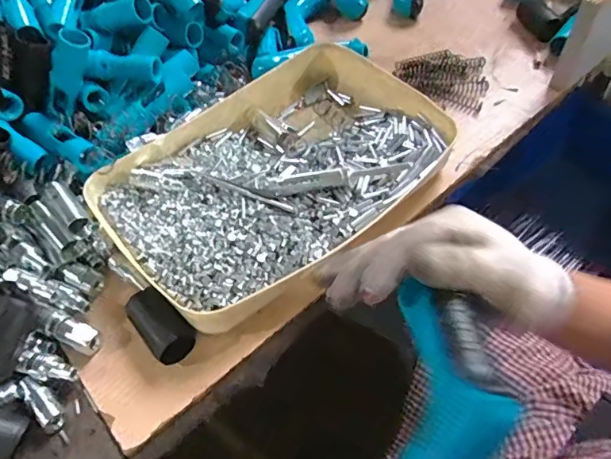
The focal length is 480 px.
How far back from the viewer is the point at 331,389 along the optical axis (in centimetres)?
68.4

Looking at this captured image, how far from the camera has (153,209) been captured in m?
0.474

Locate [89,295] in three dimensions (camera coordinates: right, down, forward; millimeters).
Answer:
(-197, 60, 435)

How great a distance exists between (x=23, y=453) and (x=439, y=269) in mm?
344

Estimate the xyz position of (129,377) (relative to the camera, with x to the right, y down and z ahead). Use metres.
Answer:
(-0.146, 0.123, 0.398)

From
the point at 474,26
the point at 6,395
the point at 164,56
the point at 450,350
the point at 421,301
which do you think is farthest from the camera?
the point at 474,26

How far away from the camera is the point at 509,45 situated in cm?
62.5

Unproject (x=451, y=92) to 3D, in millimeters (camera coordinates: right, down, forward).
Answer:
(176, -165, 577)

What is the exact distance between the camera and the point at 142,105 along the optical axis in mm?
534

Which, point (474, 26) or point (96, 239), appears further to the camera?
point (474, 26)

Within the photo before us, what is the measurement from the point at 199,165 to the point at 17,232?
0.608 feet

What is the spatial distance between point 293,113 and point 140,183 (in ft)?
0.654

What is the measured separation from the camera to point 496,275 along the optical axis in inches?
10.70

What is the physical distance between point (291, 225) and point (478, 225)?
0.177m

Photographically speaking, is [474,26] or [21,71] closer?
[21,71]

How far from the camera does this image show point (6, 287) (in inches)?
16.66

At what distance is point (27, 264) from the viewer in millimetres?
445

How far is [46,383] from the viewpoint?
39.3 cm

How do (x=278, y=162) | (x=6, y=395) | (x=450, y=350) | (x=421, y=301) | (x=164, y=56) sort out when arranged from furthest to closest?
(x=164, y=56)
(x=278, y=162)
(x=6, y=395)
(x=421, y=301)
(x=450, y=350)

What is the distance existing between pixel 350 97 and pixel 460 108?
0.131 metres

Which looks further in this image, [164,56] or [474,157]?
[164,56]

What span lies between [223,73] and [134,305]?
1.048ft

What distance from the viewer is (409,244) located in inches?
10.98
